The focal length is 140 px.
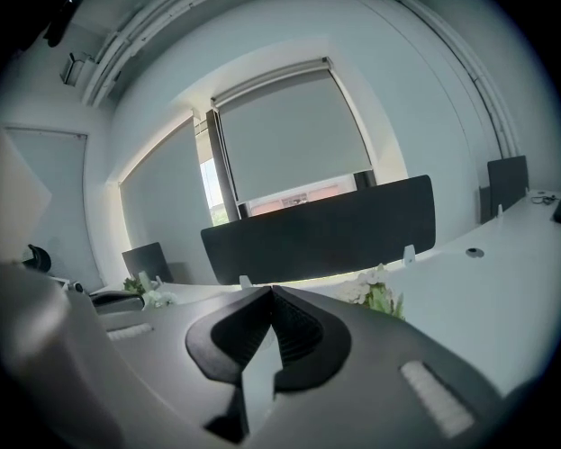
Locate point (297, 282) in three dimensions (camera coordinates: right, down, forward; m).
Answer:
(0.055, 0.185, 0.417)

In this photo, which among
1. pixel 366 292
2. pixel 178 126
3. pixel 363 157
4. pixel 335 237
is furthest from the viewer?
pixel 178 126

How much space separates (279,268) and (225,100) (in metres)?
0.902

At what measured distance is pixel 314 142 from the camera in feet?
1.823

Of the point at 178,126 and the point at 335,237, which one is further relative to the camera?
the point at 178,126

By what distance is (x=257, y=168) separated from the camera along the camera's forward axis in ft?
2.048

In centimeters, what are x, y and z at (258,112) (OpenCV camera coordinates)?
(-10.8, -57.8, 56.9)

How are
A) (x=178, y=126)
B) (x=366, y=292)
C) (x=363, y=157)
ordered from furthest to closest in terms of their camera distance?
1. (x=178, y=126)
2. (x=363, y=157)
3. (x=366, y=292)

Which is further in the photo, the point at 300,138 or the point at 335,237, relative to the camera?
the point at 300,138

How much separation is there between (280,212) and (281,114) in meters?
0.533

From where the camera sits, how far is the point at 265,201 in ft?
2.364

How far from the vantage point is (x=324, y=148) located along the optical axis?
1.816 feet

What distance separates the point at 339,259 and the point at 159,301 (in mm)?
550

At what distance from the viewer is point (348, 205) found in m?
0.339

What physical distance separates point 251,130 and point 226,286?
74.0 cm

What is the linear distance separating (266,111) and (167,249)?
1.077 meters

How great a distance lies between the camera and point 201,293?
480 mm

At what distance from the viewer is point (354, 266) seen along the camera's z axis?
36.9cm

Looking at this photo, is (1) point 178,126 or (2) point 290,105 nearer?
(2) point 290,105

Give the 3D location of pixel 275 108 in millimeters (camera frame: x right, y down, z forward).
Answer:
(-23, -582, 552)

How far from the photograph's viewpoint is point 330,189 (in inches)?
25.76

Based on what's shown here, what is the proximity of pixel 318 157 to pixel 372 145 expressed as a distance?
0.256m

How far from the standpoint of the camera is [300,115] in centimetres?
54.0
